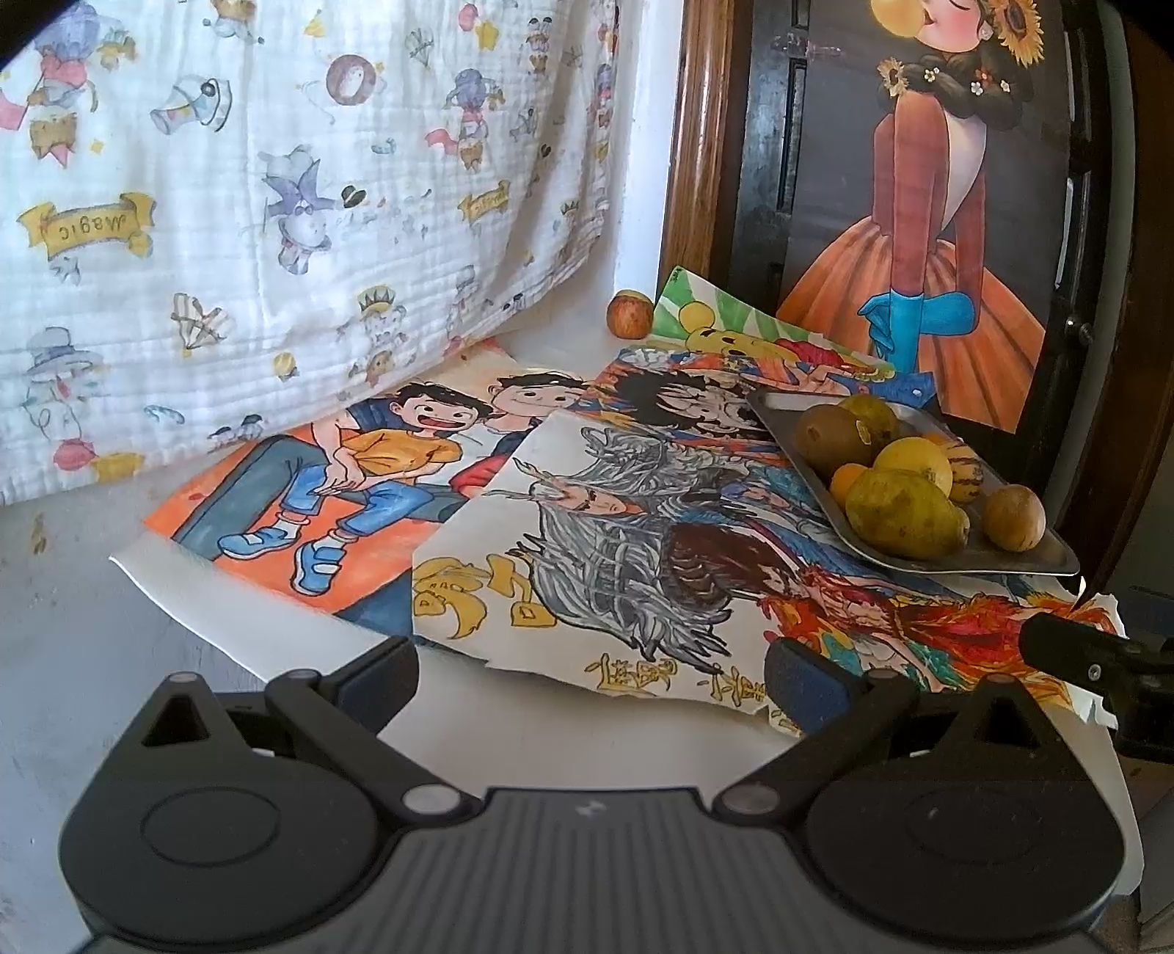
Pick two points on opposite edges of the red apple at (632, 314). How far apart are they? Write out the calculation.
Physical size ≈ 6.2 cm
Edges: (606, 312), (652, 316)
Size in pixels = √((652 - 606)² + (316 - 312)²) = 46 px
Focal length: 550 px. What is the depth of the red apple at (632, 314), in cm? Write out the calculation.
Depth = focal length × physical size / size in pixels = 550 × 6.2 / 46 = 74.1 cm
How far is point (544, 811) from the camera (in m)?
0.06
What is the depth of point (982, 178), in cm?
70.1
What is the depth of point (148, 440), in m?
0.20
